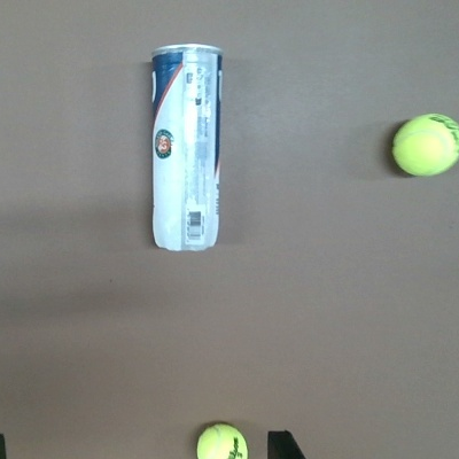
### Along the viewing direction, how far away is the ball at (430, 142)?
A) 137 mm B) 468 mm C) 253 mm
B) 468 mm

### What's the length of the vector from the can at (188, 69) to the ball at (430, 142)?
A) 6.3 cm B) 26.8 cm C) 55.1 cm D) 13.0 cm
B) 26.8 cm

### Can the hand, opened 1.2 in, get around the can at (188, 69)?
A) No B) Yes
A) No

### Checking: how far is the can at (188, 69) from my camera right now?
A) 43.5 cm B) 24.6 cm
A) 43.5 cm

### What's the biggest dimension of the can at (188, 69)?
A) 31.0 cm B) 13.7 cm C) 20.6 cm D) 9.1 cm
C) 20.6 cm

